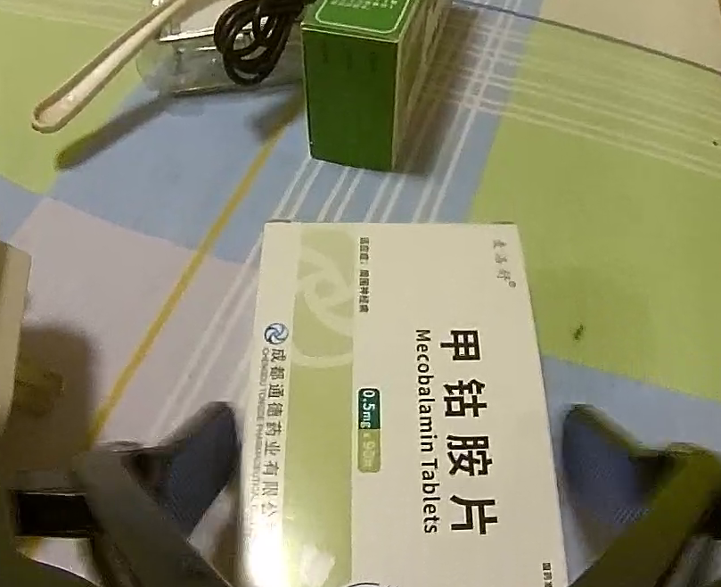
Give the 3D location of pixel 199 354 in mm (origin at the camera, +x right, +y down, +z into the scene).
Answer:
(-47, 18, 192)

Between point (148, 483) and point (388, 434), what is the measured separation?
0.181 ft

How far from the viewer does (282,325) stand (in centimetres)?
15.5

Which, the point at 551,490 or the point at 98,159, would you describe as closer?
the point at 551,490

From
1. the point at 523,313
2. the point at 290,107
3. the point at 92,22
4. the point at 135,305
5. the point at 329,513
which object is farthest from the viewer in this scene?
the point at 92,22

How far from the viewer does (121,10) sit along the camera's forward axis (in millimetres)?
296

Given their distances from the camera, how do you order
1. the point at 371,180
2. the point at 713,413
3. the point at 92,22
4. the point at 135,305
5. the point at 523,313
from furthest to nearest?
the point at 92,22, the point at 371,180, the point at 135,305, the point at 713,413, the point at 523,313

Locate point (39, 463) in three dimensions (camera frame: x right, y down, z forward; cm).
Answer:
(-9.2, 4.9, 17.3)

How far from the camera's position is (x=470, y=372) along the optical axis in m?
0.146

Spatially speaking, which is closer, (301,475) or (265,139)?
(301,475)

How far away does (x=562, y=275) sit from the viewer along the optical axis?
8.14 inches

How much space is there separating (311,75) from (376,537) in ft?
0.468

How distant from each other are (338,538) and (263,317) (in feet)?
0.181

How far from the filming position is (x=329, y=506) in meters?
0.130

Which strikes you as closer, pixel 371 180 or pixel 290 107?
pixel 371 180

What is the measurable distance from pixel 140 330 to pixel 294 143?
9.0 cm

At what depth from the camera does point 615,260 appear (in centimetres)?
21.0

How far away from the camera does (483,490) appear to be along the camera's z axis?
0.431ft

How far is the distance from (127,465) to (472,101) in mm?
202

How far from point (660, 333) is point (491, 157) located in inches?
3.47

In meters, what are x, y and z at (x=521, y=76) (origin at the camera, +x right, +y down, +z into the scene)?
(0.067, -0.090, 0.262)

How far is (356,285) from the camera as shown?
0.161m

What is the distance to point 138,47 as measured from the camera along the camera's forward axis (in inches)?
9.05
